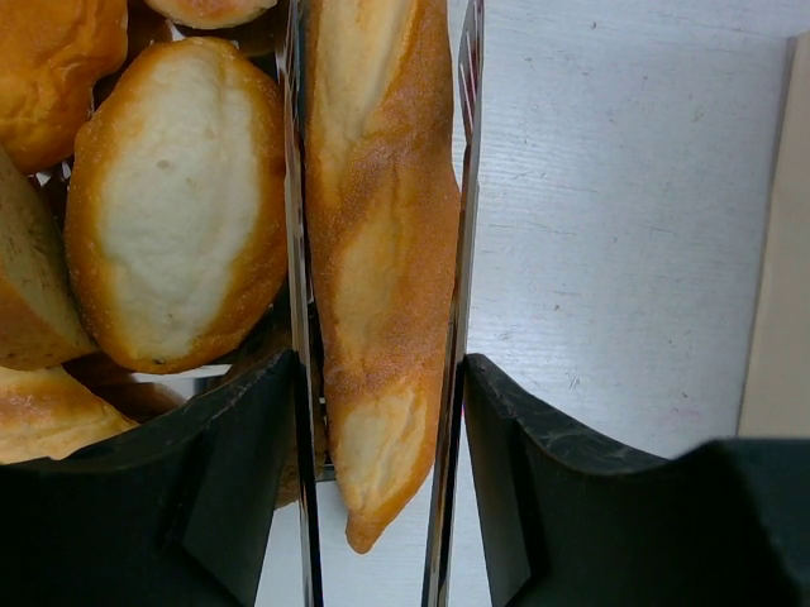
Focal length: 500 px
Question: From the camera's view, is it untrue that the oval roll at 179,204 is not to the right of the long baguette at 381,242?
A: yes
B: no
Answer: B

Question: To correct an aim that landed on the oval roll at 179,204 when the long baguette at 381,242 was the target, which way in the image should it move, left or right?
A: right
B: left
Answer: A

